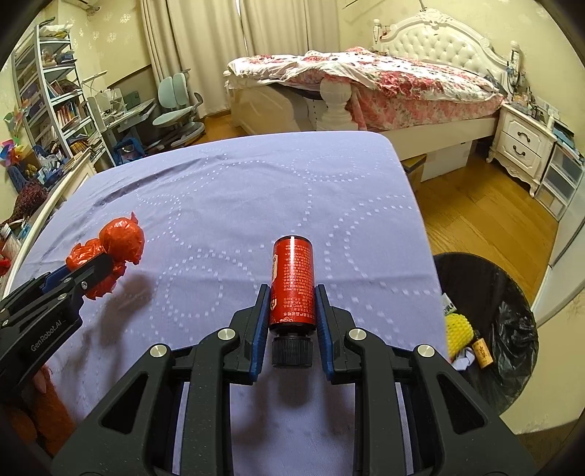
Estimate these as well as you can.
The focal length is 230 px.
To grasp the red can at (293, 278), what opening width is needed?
20 mm
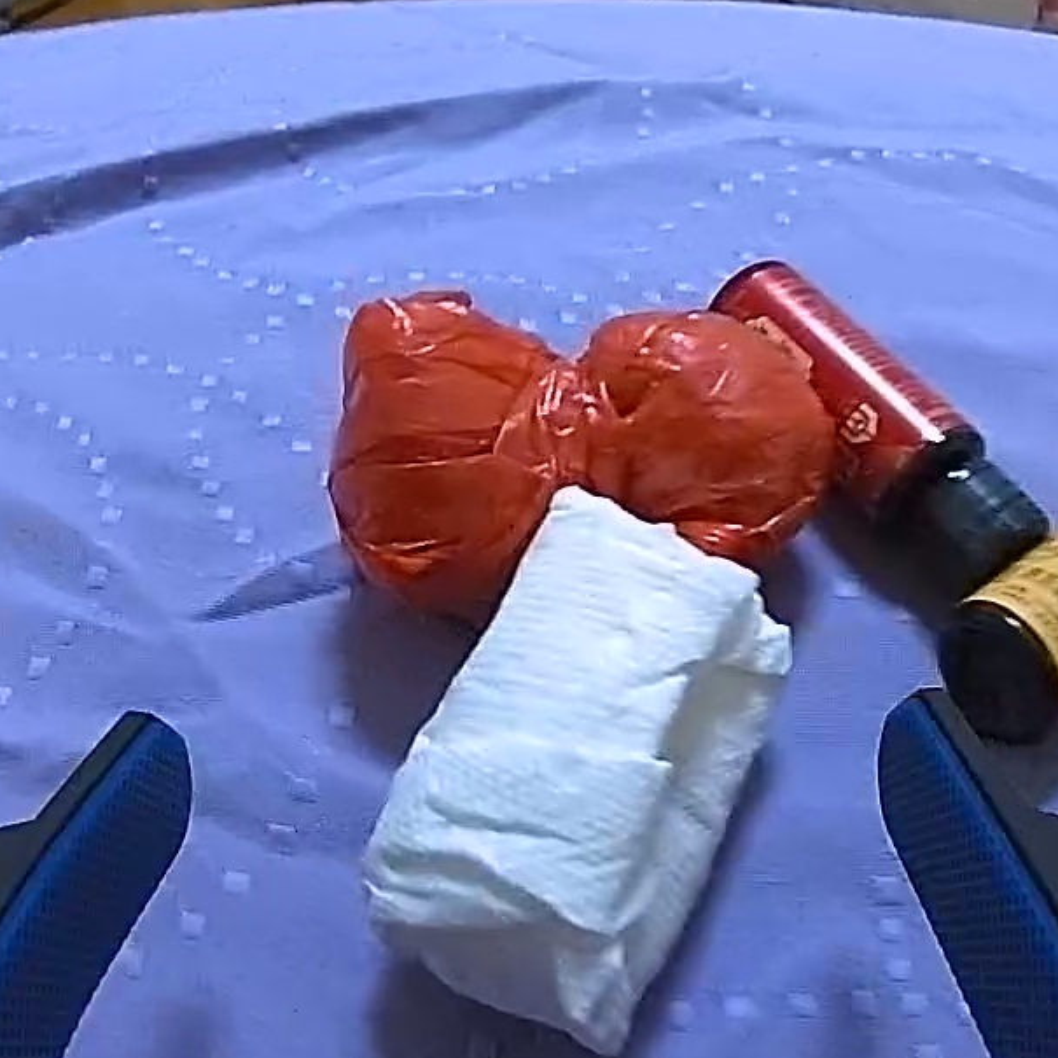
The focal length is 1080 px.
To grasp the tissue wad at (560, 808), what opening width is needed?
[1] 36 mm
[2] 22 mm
[1] 36 mm
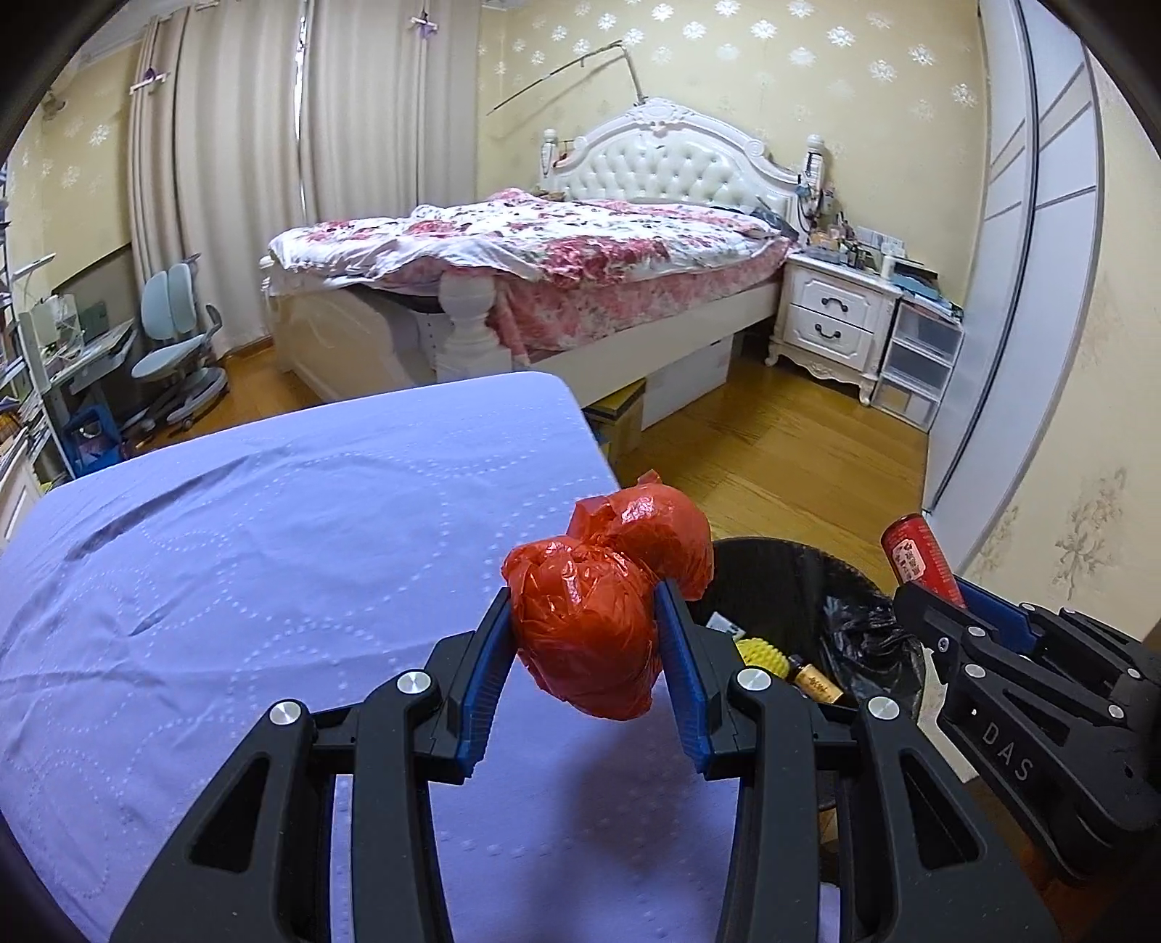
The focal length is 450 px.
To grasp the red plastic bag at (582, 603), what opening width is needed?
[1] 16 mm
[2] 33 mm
[2] 33 mm
